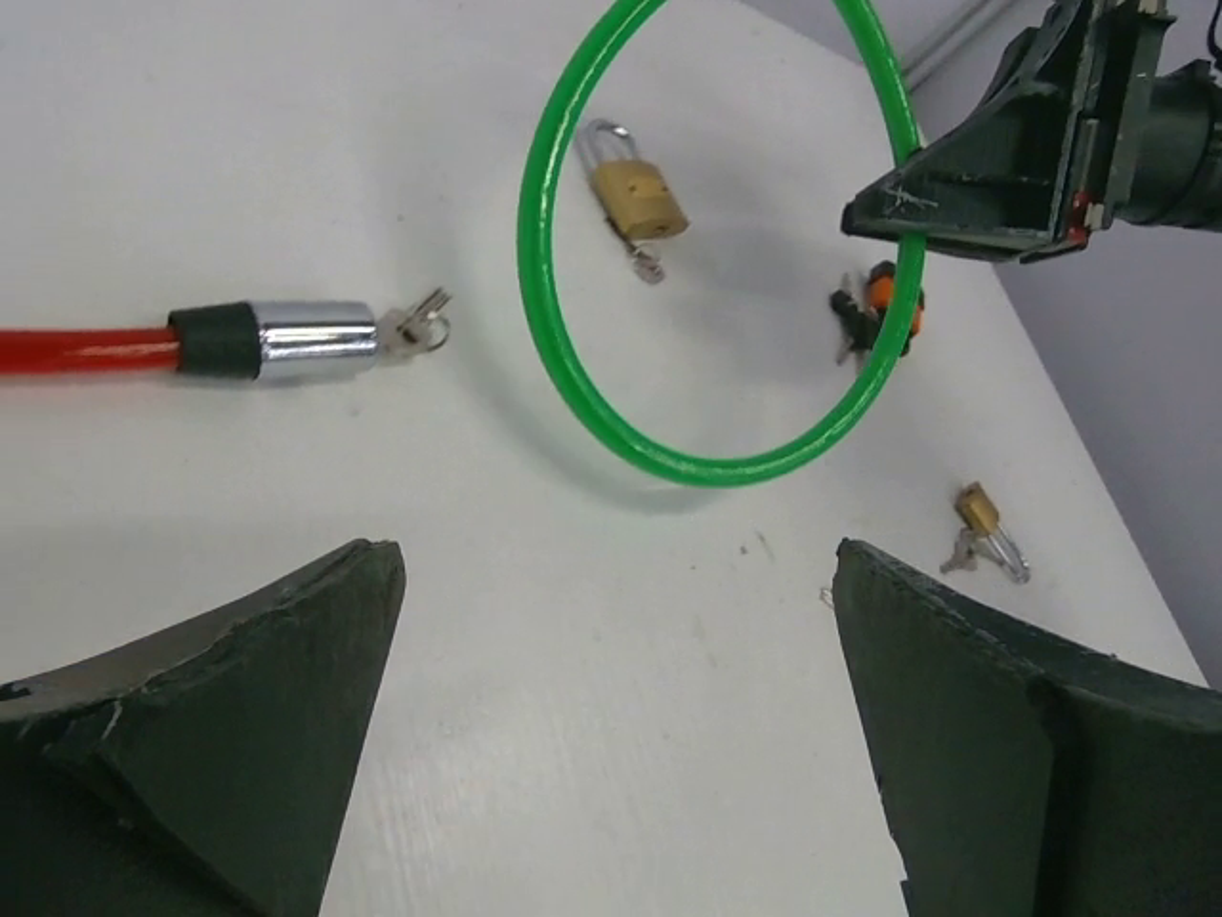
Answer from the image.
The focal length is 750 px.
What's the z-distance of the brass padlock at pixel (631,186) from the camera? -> Maybe 393 millimeters.
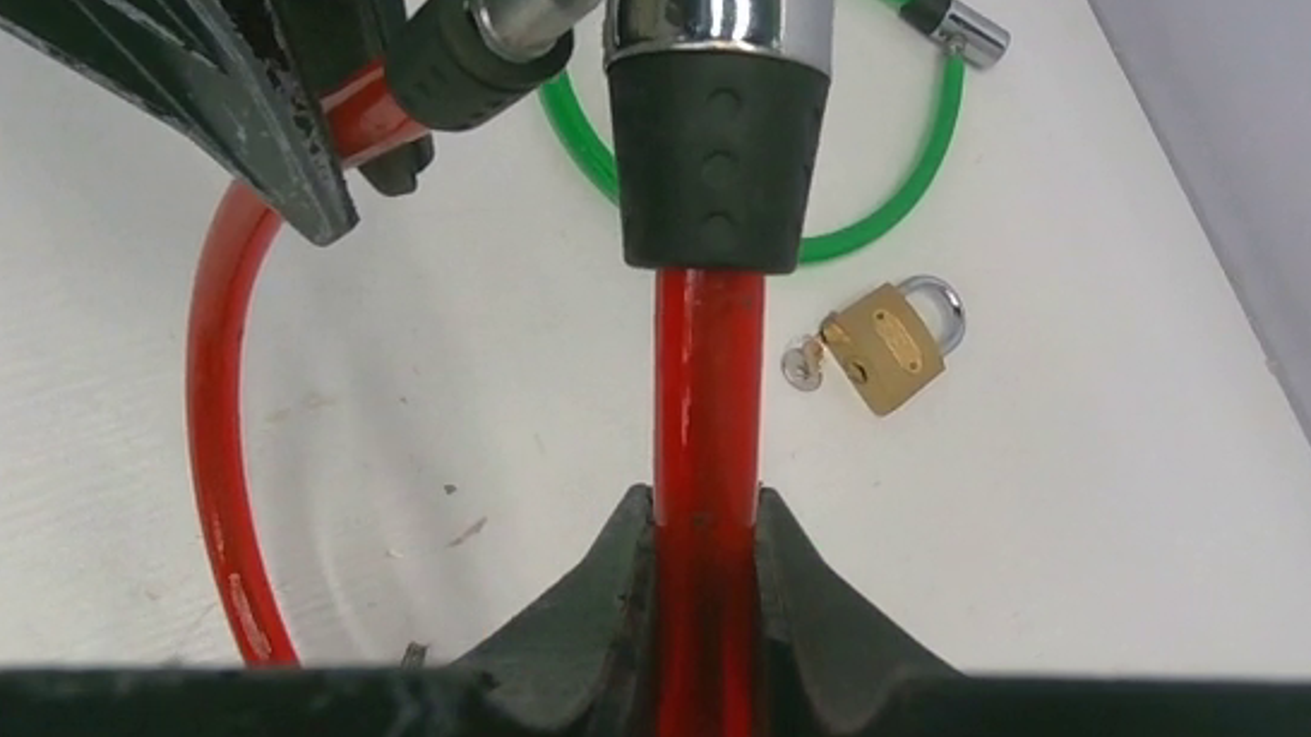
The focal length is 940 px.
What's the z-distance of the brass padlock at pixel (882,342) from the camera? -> Maybe 404 millimeters.
